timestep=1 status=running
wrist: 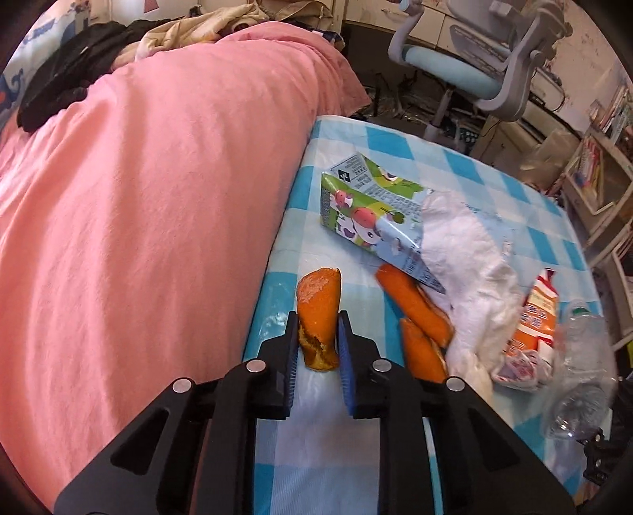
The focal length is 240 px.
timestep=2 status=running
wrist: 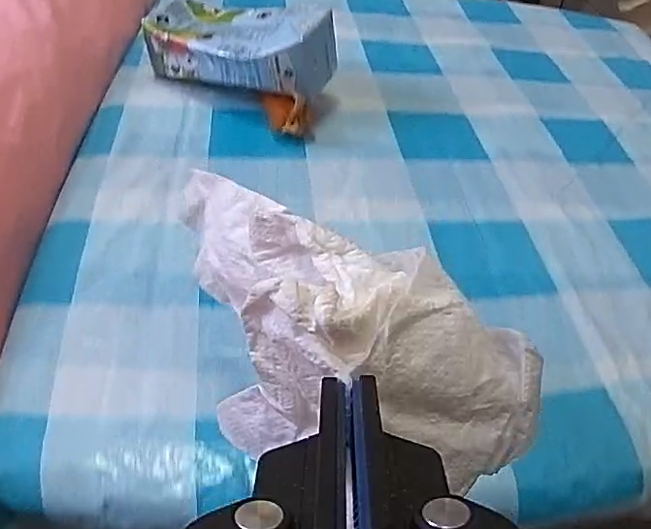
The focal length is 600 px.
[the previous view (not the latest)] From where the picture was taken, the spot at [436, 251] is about 110mm away.
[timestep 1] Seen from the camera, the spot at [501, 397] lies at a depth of 114mm.
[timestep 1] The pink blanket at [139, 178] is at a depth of 113mm.
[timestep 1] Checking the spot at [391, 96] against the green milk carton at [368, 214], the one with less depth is the green milk carton at [368, 214].
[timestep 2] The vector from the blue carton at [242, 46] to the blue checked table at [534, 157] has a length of 193mm.
